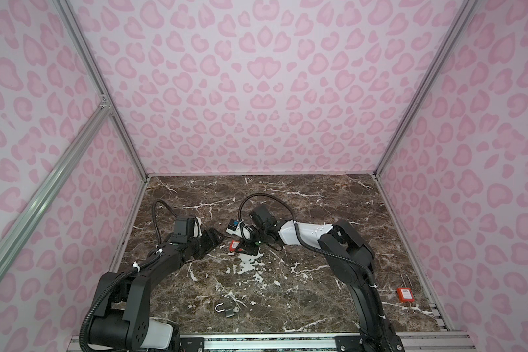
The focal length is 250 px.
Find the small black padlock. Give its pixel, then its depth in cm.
(229, 313), 81.1 cm
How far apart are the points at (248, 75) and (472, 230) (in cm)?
90.3
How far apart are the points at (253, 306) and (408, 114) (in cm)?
95.7
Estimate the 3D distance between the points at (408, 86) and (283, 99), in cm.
47.2
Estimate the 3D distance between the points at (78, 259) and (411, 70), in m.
1.331
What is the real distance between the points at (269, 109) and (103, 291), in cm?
84.2
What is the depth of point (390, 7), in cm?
75.6
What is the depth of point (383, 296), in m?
0.855
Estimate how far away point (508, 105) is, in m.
0.656
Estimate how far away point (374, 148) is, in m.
1.162
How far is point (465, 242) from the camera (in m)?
0.794
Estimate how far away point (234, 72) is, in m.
0.901
